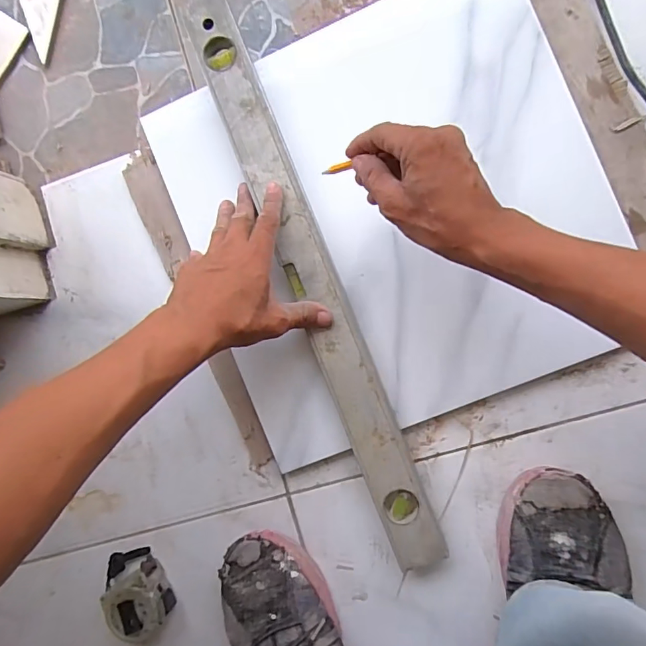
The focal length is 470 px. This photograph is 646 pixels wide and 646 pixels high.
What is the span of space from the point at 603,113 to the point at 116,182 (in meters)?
0.493

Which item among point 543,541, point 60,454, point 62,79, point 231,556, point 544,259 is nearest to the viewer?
point 60,454

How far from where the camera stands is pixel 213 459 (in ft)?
1.682

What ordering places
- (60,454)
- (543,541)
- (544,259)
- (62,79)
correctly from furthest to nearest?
(62,79) > (543,541) > (544,259) > (60,454)

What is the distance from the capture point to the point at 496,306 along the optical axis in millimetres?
446

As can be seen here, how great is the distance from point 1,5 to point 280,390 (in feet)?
2.046

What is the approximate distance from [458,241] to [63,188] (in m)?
0.441

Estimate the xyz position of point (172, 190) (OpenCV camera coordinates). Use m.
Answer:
(-0.156, -0.139, 0.493)

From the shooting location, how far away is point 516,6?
0.434m

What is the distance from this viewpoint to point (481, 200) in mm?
320

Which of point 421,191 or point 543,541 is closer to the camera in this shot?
point 421,191

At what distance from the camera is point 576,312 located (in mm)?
298

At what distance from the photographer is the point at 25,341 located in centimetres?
53.5

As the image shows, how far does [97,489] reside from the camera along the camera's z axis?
1.752ft

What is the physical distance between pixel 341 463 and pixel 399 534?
0.087 metres

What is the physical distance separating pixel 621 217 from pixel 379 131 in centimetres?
25.3

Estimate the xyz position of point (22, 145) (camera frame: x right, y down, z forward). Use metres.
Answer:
(-0.387, -0.229, 0.612)

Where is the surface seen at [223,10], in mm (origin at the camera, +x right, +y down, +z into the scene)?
(-97, -305, 457)

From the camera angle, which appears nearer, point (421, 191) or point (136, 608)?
point (421, 191)

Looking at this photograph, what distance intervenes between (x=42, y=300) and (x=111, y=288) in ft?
0.262

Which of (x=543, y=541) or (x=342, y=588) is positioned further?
(x=342, y=588)

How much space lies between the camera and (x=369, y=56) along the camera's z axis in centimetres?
46.4

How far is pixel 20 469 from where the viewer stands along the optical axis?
9.77 inches
